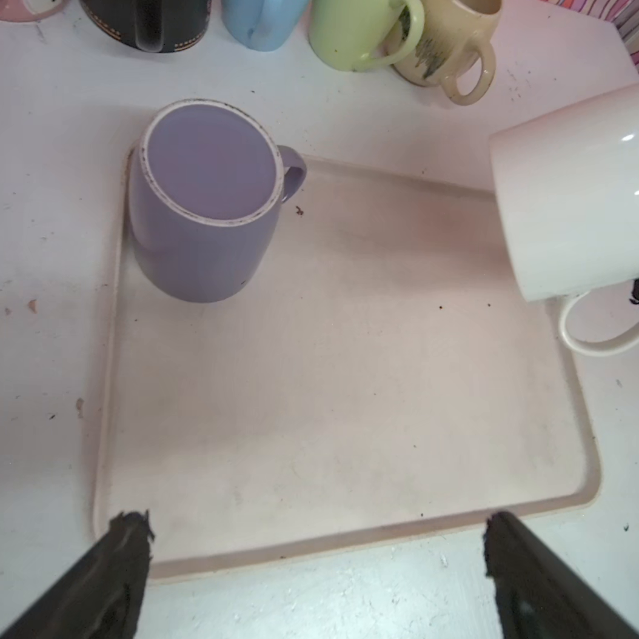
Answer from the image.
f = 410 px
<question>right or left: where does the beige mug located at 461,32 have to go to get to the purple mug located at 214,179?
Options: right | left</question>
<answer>left</answer>
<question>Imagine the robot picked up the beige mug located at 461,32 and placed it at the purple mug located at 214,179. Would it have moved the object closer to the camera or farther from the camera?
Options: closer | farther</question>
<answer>closer</answer>
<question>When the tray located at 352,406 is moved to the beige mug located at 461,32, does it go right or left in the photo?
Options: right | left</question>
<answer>right</answer>
